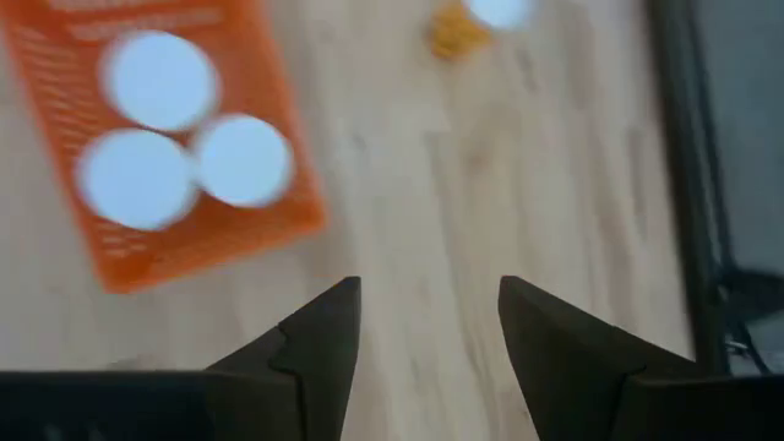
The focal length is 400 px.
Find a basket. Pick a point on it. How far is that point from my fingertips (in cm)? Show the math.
Where the fingertips would meet: at (432, 290), depth ≈ 10.9 cm
Basket: at (246, 233), depth ≈ 20.9 cm
Ahead = object depth − fingertip depth = 20.9 − 10.9 = 10.0 cm
Right of the fingertips ≈ -8.8 cm
Down from the fingertips ≈ -1.3 cm
Straight-line distance = √(ahead² + right² + down²) = √(10.0² + (-8.8)² + (-1.3)²) = 13.4 cm
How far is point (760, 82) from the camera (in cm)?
41.3
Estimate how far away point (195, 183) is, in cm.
18.9
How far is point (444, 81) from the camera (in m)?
0.30
